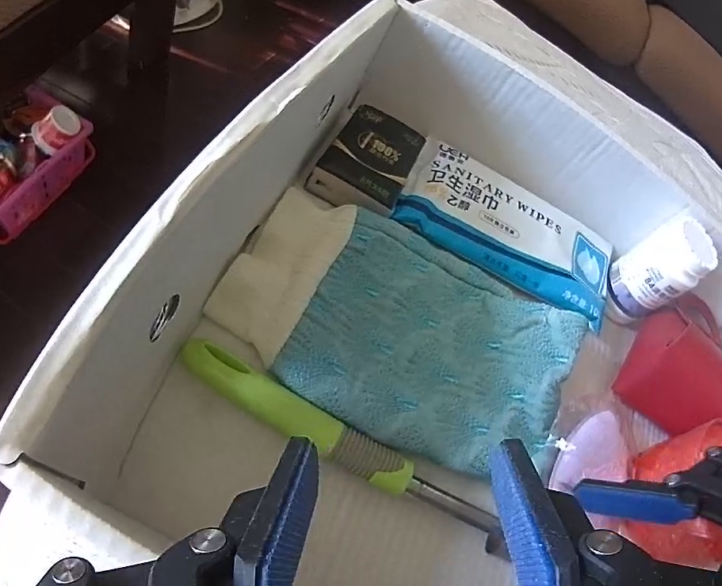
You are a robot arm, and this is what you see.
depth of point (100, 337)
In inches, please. Roughly 5.0 inches
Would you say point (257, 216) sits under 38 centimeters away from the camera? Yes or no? Yes
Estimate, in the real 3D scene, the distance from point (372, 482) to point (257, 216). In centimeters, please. Roughly 14.6 centimeters
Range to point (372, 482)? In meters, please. Roughly 0.215 meters
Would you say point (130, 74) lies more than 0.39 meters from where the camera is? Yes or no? Yes
